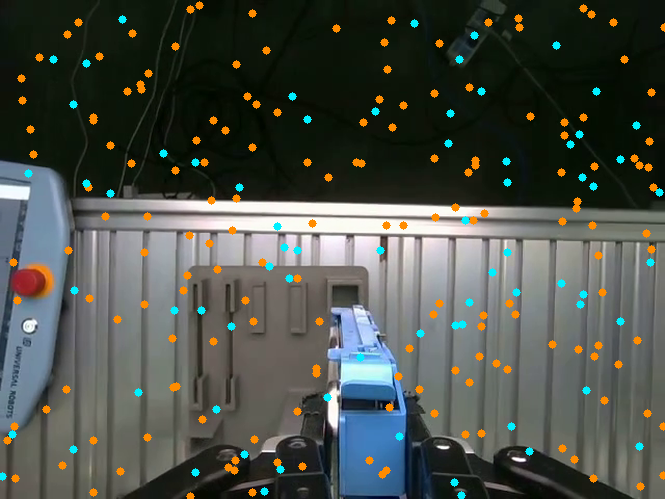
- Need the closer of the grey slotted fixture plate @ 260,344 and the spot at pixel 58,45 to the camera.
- The grey slotted fixture plate @ 260,344
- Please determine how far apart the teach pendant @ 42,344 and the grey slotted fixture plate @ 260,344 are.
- Approx. 0.236 metres
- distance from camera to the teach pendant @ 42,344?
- Approx. 0.444 metres
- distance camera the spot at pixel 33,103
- Approx. 1.338 metres
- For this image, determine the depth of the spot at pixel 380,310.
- Approx. 0.485 metres
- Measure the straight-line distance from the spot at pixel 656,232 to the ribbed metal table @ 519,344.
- Approx. 0.211 metres
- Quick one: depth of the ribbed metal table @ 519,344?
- Approx. 0.482 metres
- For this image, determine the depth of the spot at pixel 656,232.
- Approx. 0.482 metres
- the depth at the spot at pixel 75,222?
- Approx. 0.480 metres
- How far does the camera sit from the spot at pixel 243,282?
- Approx. 0.469 metres
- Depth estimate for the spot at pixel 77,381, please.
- Approx. 0.482 metres
